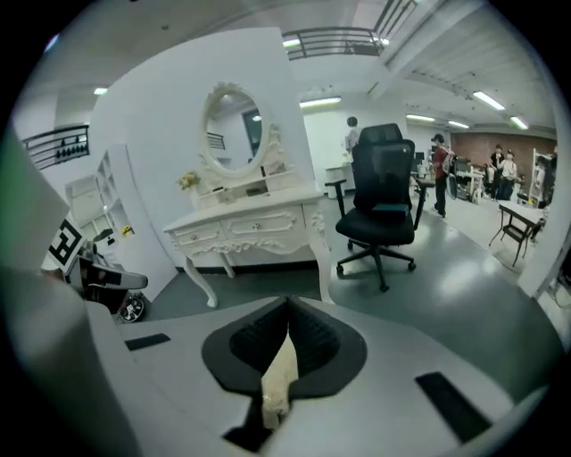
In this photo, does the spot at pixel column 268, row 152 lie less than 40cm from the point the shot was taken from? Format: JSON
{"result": false}
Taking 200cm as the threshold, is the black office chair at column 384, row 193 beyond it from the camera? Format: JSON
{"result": false}
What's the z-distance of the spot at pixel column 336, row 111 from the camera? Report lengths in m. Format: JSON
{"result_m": 2.624}
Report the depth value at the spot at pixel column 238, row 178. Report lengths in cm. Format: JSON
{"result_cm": 91.8}
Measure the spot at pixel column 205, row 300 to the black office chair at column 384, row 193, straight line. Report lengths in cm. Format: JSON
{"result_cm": 192.6}
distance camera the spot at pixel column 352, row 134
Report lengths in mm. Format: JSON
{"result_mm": 2724}
